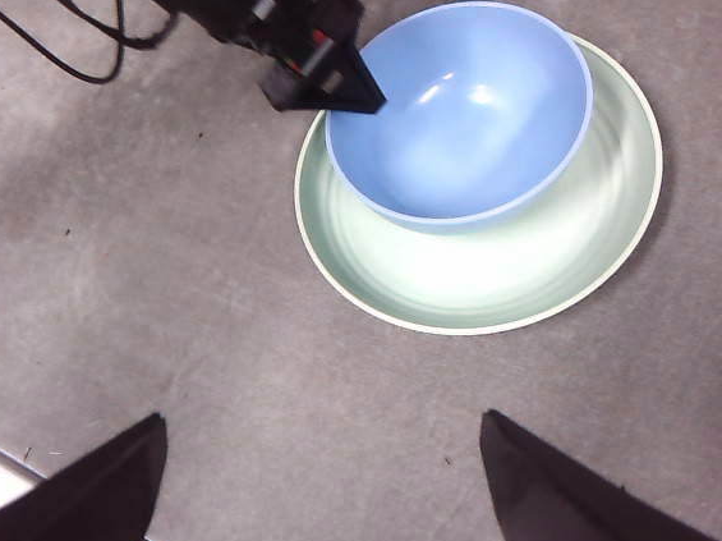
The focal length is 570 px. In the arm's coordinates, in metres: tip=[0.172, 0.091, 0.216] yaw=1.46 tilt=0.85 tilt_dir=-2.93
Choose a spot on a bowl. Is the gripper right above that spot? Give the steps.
Bowl: pixel (460, 109)
Where the gripper would land: (452, 501)
Gap right in the image ≈ 0.026 m
Gap up in the image ≈ 0.232 m
Image right, in the arm's axes = (cos(yaw), sin(yaw)) = (cos(1.46), sin(1.46)) = (0.111, 0.994)
Image up, in the arm's axes = (-sin(yaw), cos(yaw)) = (-0.994, 0.111)
Move = gap right · image right + gap up · image up = 0.026 · (0.111, 0.994) + 0.232 · (-0.994, 0.111) = (-0.228, 0.052) m
Goal = tip + move = (0.172, 0.091) + (-0.228, 0.052) = (-0.056, 0.143) m
Length of the move = √((-0.228)² + 0.052²) = 0.234 m
Lined up (within 0.02 m)? 0.234 ≥ 0.02, so no
